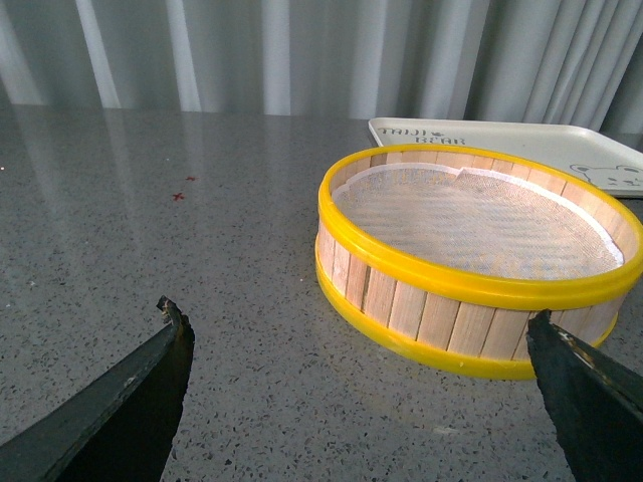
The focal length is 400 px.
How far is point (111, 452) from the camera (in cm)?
6.7
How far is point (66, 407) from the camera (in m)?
0.068
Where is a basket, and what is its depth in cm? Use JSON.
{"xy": [449, 316], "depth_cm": 21.6}
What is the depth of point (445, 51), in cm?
66.4
